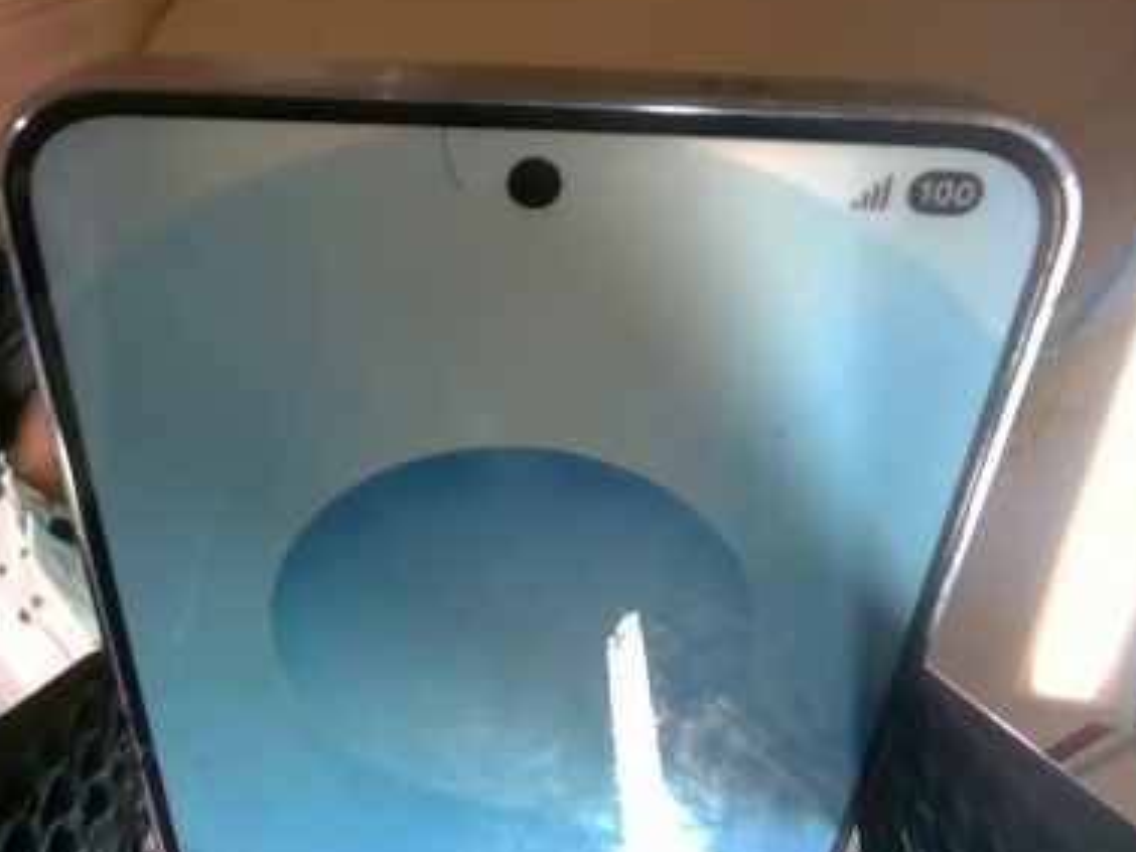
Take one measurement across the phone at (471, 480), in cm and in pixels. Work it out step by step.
Actual size ~ 7.0 cm
Opposite edges: (71, 480), (983, 480)
Size in the image = 983 - 71 = 912 px
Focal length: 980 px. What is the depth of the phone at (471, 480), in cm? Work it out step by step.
Distance = focal length * actual size / size in the image = 980 * 7.0 / 912 = 7.5 cm
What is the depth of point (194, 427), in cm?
7.4
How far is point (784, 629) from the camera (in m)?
0.082
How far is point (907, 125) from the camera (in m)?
0.063
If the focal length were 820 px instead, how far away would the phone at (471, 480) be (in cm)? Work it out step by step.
Distance = focal length * actual size / size in the image = 820 * 7.0 / 912 = 6.3 cm
